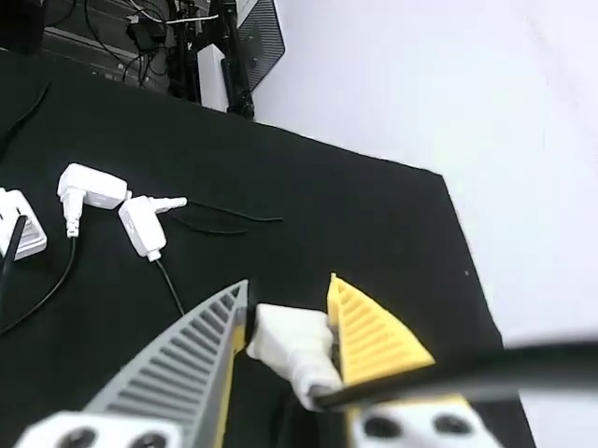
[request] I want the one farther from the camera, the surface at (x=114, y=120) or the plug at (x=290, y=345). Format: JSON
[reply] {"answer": "surface at (x=114, y=120)"}
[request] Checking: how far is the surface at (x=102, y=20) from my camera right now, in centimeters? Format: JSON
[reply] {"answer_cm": 142.2}
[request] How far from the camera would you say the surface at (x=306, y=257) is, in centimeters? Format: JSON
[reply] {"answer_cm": 50.2}
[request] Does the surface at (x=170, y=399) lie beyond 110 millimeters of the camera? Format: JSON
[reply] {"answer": false}
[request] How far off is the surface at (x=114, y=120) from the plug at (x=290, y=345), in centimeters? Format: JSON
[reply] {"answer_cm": 39.4}
